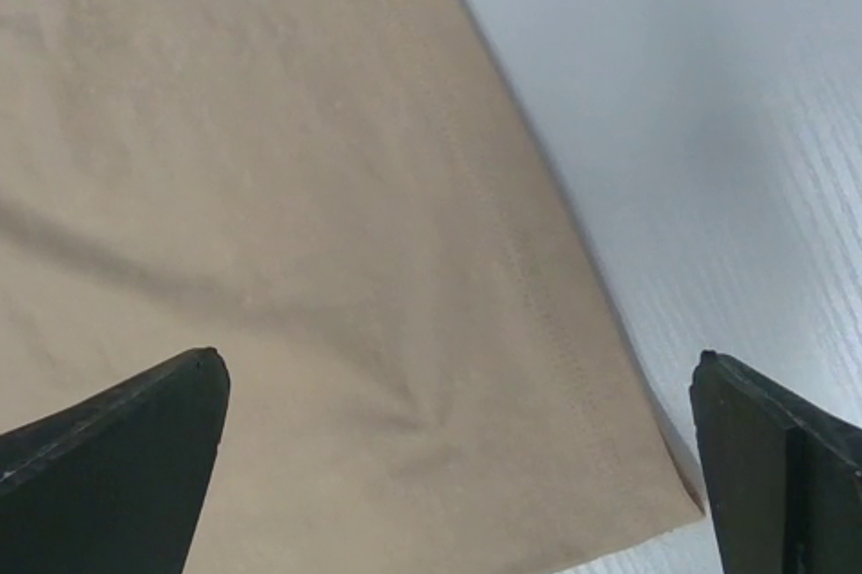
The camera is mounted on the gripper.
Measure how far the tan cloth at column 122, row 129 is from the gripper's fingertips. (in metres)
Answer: It measures 0.197 m.
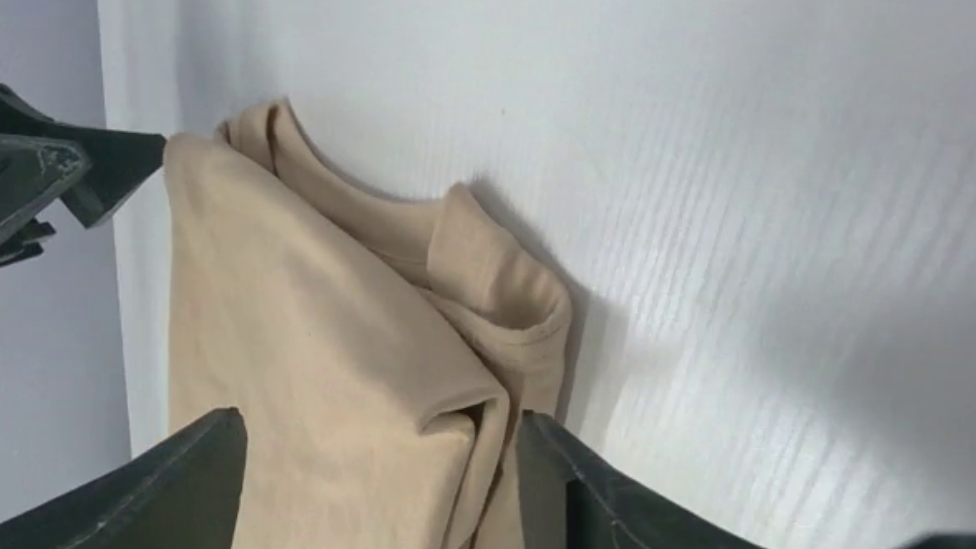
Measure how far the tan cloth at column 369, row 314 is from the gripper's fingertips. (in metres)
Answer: It measures 0.095 m.
